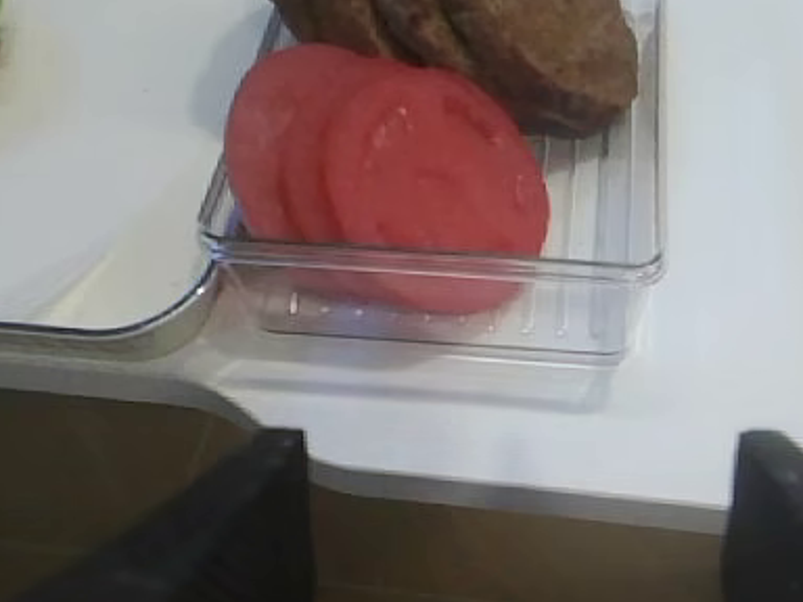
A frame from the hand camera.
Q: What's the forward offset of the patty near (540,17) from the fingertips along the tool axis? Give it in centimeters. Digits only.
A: 27.1
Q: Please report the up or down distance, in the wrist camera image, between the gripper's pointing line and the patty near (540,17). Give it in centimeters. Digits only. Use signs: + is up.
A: 2.6
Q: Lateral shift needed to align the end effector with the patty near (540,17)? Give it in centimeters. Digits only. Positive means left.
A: -0.8
